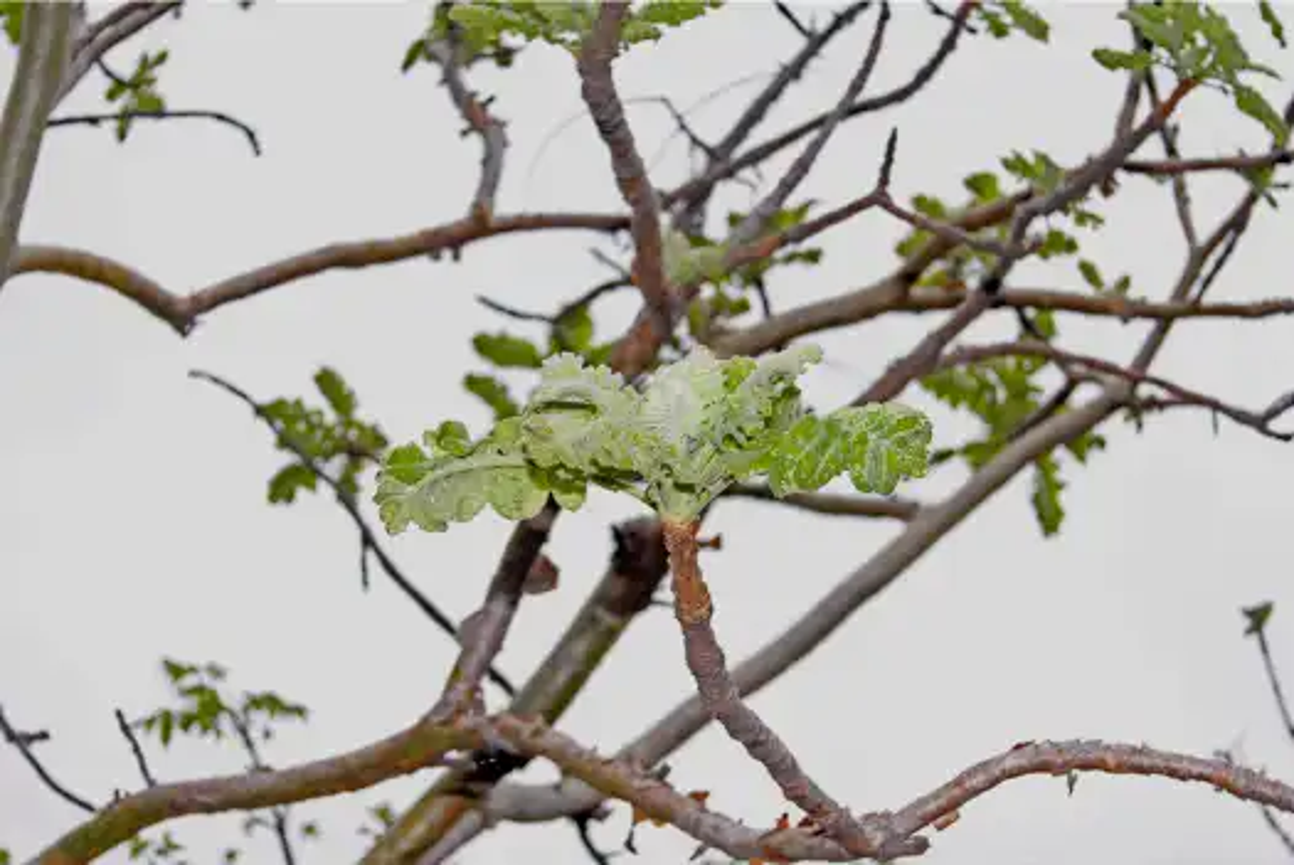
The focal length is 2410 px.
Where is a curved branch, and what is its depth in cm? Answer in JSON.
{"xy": [287, 267], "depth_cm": 94.5}
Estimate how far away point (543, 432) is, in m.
0.555
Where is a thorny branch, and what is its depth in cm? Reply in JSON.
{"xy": [353, 516], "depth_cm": 98.3}
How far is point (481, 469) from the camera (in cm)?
57.3
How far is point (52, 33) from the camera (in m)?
0.752
